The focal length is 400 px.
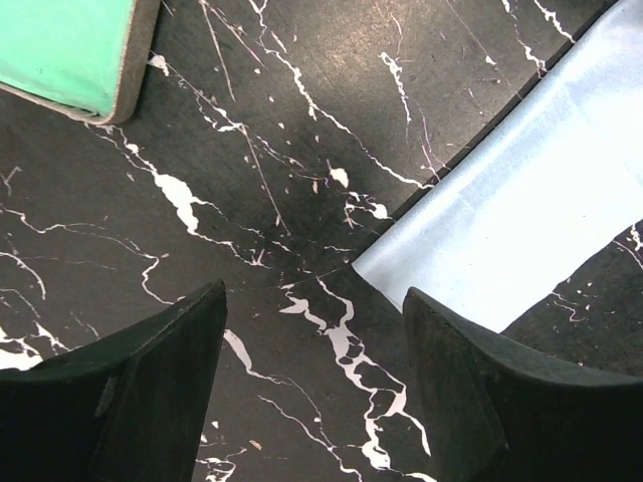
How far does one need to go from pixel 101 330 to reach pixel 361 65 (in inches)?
6.64

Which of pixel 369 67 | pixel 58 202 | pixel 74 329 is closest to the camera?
pixel 369 67

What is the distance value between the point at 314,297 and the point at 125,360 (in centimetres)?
10.9

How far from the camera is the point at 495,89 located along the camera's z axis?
15.0cm

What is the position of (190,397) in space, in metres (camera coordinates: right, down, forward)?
(-0.035, 0.043, 0.110)

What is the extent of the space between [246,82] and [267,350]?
119 mm

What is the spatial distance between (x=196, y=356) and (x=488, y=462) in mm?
80

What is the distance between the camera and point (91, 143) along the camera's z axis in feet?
0.531

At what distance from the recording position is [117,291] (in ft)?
0.600

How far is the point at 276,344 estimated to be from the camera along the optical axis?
187mm

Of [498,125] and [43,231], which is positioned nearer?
[498,125]

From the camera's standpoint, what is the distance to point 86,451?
0.064 meters

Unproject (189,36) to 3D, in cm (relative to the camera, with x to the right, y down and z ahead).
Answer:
(-4.7, -7.8, 14.7)

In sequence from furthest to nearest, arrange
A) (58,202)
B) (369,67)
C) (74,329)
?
1. (74,329)
2. (58,202)
3. (369,67)

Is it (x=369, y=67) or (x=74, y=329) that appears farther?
(x=74, y=329)

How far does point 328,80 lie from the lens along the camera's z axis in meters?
0.150

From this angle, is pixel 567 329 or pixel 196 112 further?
pixel 567 329

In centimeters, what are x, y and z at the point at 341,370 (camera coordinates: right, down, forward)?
(1.3, 6.1, 19.0)

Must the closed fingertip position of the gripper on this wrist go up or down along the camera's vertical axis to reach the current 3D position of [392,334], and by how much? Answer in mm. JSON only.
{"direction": "down", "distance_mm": 23}

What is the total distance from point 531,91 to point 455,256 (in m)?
0.070

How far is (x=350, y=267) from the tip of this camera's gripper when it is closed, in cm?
3.1

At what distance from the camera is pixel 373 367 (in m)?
0.188

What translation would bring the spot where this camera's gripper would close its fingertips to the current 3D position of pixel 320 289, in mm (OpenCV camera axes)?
(5, 2, 28)

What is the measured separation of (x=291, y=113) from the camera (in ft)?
0.506

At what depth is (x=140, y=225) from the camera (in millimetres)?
172

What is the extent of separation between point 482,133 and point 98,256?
0.173 m

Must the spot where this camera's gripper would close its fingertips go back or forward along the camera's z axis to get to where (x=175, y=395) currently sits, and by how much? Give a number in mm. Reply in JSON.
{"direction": "back", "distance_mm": 50}
